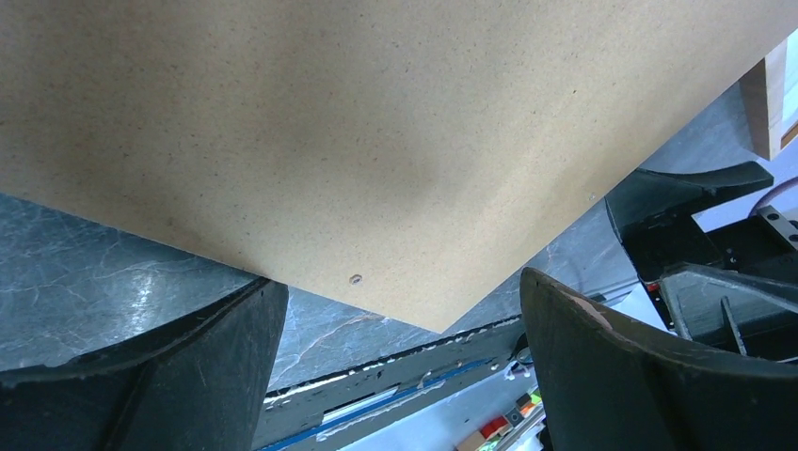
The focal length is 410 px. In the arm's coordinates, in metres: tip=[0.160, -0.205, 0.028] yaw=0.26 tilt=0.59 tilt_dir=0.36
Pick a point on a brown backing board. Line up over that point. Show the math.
Brown backing board: pixel (323, 140)
Going straight down, the gripper lands at: (377, 249)
Gap right in the picture ≈ -0.015 m
Gap up in the picture ≈ 0.058 m
Picture right, in the arm's axes = (cos(yaw), sin(yaw)) = (cos(0.26), sin(0.26)) = (0.966, 0.257)
Picture up, in the arm's axes = (-sin(yaw), cos(yaw)) = (-0.257, 0.966)
Move = gap right * picture right + gap up * picture up = -0.015 * (0.966, 0.257) + 0.058 * (-0.257, 0.966) = (-0.029, 0.052) m
Goal = tip + move = (0.160, -0.205) + (-0.029, 0.052) = (0.131, -0.153) m
Length of the move = sqrt((-0.029)^2 + 0.052^2) = 0.060 m
Lined up before the move (within 0.02 m)? 0.060 >= 0.02, so no
